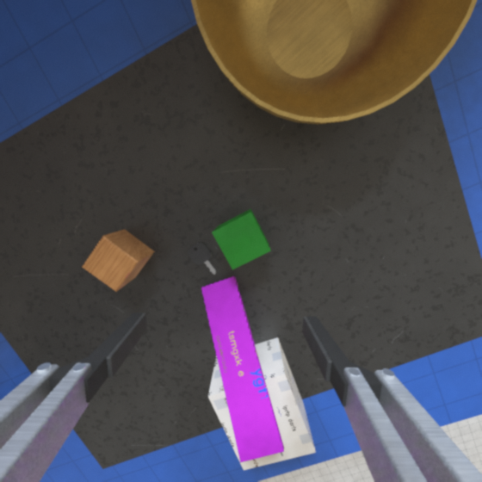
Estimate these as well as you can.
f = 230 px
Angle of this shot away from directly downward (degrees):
12
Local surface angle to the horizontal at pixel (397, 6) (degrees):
47
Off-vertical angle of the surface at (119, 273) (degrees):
90
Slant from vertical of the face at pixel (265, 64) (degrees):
75
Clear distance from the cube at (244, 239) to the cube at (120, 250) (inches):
3
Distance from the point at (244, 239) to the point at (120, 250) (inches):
5
